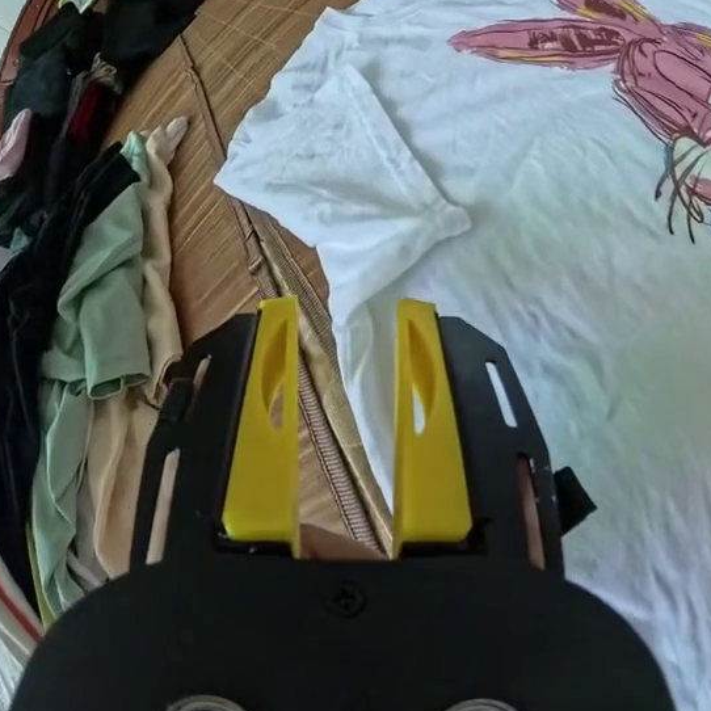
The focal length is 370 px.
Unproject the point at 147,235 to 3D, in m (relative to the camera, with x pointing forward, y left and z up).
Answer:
(0.453, 0.293, 0.163)

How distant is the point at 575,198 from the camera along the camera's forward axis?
0.632 feet

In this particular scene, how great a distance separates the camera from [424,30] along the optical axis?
0.282 m

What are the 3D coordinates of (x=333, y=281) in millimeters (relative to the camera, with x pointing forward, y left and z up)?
(264, 16, 53)

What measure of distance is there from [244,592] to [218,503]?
0.021m

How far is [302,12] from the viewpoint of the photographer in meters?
0.449

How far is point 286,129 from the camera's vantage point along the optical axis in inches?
12.88

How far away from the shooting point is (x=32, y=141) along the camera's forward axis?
79.6cm

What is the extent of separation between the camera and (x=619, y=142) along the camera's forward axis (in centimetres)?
17.9

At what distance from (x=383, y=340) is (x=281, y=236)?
0.513ft

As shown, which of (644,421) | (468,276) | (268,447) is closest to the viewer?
(268,447)

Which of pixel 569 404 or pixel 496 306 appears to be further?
pixel 496 306

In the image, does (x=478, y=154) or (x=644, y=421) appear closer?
(x=644, y=421)

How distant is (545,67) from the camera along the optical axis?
0.213 m

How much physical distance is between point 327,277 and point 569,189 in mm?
179

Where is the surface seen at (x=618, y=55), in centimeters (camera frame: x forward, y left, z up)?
(18.1, -20.8, 22.2)

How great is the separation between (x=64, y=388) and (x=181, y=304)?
168 millimetres

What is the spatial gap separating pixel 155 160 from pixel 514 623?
0.663 meters

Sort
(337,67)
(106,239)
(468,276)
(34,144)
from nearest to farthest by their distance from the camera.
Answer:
(468,276) → (337,67) → (106,239) → (34,144)

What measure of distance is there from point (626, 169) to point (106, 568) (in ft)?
1.742

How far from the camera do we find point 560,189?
19.8 centimetres

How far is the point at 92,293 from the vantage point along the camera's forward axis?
0.386 metres

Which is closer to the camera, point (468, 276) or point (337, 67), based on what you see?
point (468, 276)
